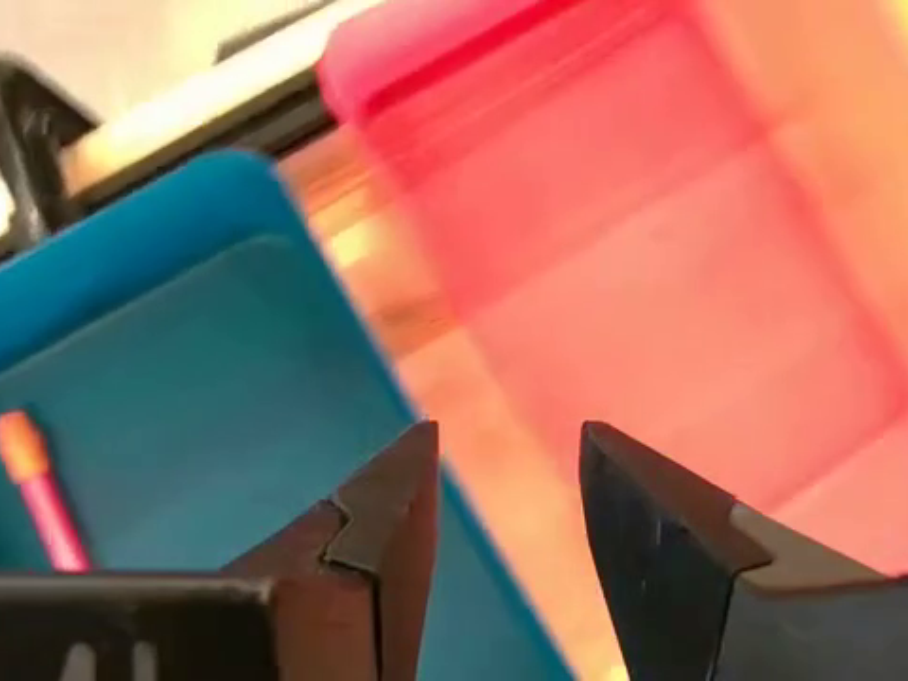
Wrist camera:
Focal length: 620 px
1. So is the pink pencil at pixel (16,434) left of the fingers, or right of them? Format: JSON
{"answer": "left"}
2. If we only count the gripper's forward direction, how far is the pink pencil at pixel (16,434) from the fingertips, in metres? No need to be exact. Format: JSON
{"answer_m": 0.11}
